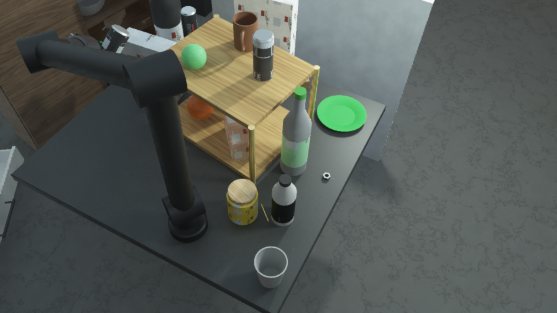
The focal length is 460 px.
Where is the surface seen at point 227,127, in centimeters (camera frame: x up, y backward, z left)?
(8.2, -130.1, 14.4)

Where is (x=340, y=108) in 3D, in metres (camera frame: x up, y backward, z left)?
(0.155, -1.485, -0.203)

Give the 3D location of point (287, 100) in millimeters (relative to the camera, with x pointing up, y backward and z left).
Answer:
(183, -1506, -30)

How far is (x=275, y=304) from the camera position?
108.6cm

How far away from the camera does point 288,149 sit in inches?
48.55

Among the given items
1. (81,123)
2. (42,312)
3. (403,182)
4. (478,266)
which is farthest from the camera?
(403,182)

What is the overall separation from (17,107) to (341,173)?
136.8 centimetres

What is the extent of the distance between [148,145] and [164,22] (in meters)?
0.401

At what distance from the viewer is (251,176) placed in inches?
49.57

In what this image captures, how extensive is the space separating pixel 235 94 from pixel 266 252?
0.409 m

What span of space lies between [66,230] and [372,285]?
1.249 meters

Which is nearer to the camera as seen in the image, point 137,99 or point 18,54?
point 137,99

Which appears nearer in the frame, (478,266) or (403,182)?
(478,266)

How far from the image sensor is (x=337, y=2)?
1.638 meters

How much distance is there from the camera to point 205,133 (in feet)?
4.558

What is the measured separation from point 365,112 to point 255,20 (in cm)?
46.2

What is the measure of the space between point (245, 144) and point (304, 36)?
28.62 inches

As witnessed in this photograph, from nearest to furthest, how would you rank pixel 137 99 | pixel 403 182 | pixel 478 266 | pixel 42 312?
1. pixel 137 99
2. pixel 42 312
3. pixel 478 266
4. pixel 403 182

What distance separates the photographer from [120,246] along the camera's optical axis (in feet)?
6.002

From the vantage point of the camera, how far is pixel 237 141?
1270 millimetres

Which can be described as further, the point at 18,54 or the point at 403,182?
the point at 403,182

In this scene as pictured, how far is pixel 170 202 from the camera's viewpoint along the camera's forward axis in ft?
3.553

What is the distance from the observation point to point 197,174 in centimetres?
131.1
